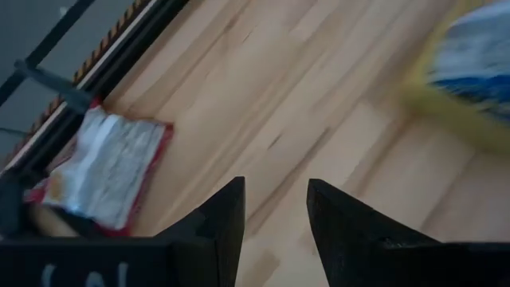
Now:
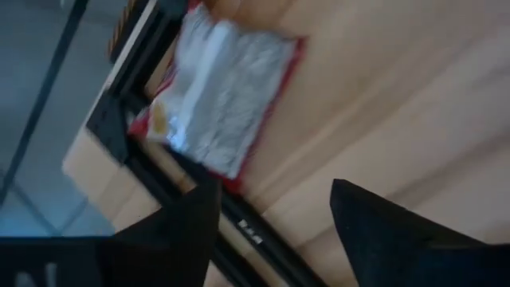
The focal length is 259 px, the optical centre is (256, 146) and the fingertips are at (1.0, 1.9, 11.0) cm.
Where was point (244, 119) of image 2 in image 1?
[128, 177]
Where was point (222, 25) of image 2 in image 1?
[113, 117]
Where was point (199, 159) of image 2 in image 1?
[89, 213]
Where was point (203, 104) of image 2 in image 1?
[95, 168]
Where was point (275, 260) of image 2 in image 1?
out of view
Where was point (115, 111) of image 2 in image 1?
[13, 187]
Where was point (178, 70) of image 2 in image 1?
[76, 147]
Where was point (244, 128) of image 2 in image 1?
[129, 184]
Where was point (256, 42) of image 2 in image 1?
[136, 126]
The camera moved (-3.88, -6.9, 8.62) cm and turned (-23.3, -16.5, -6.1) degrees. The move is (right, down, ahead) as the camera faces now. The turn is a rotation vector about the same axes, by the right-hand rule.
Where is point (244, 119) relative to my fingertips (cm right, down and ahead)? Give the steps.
Match in image 1: (128, 177)
Lens distortion: small
With the camera's turn undone = (128, 177) rotated by (23.3, 16.5, 6.1) degrees = (212, 61)
Shift in y = 61 - 119 = -58 px
Pixels from centre = 61 - 146 = -85 px
Depth = (focal length × move down - pixels from centre × move ahead) / shift = (259 × (-6.9) - (-85) × 8.62) / (-58) = (-1787.1 - (-732.7)) / (-58) = -1054.4 / (-58) = 18.2 cm
Right of the camera = (x - centre x) × depth / focal length = (244 - 256) × 18.2 / 259 = -0.8 cm
Down from the camera = (y - centre y) × depth / focal length = (119 - 146) × 18.2 / 259 = -1.9 cm
From the fingertips = (right, down, depth) - fingertips = (-0.8, -1.9, 18.2) - (1.0, 1.9, 11.0) = (-1.8, -3.8, 7.2) cm
Between the fingers? no
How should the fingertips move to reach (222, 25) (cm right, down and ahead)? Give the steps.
Match in image 1: (113, 117)
Lens distortion: small
With the camera's turn undone = (113, 117) rotated by (23.3, 16.5, 6.1) degrees = (196, -4)
Shift in y = -4 - 25 = -29 px
Pixels from centre = -4 - 146 = -150 px
Depth = (focal length × move down - pixels from centre × move ahead) / shift = (259 × (-6.9) - (-150) × 8.62) / (-29) = (-1787.1 - (-1293)) / (-29) = -494.1 / (-29) = 17.0 cm
Right of the camera = (x - centre x) × depth / focal length = (222 - 256) × 17.0 / 259 = -2.2 cm
Down from the camera = (y - centre y) × depth / focal length = (25 - 146) × 17.0 / 259 = -7.9 cm
From the fingertips = (right, down, depth) - fingertips = (-2.2, -7.9, 17.0) - (1.0, 1.9, 11.0) = (-3.2, -9.8, 6.0) cm
Between the fingers? no
